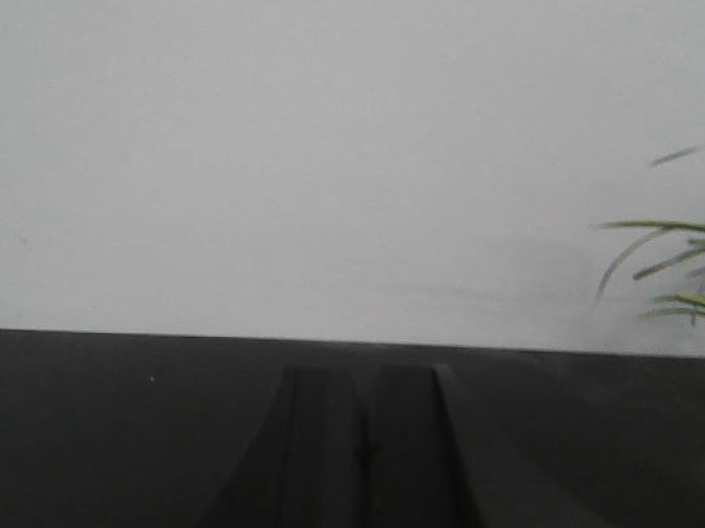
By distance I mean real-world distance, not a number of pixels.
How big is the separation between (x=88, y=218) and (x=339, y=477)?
0.784 metres

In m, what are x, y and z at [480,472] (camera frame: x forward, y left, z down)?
(0.084, -0.016, 0.026)

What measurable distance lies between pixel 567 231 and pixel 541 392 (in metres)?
0.214

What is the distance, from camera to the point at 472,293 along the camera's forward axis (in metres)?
0.857

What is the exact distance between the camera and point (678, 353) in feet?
2.964

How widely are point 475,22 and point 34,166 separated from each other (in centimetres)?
54.0

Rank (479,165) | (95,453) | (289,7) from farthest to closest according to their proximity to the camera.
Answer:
(479,165) → (289,7) → (95,453)

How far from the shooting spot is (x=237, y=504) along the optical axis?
81mm

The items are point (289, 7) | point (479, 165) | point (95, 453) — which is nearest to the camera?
point (95, 453)

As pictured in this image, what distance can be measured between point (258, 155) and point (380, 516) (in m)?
0.732

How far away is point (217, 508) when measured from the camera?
0.266 ft

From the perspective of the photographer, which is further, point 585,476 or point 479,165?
point 479,165

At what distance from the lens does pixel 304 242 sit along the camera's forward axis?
2.696 ft

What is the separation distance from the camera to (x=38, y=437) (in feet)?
1.984

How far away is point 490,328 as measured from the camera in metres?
0.872

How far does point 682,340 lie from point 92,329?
30.49 inches

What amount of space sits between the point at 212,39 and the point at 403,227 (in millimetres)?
316

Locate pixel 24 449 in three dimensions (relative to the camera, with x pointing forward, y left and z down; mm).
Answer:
(585, 281, 160)

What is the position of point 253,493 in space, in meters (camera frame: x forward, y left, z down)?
(0.083, 0.012, 0.028)

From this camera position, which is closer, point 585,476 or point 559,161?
point 585,476

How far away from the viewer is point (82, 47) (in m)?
0.743

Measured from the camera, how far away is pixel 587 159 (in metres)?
0.813

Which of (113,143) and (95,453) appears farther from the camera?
(113,143)
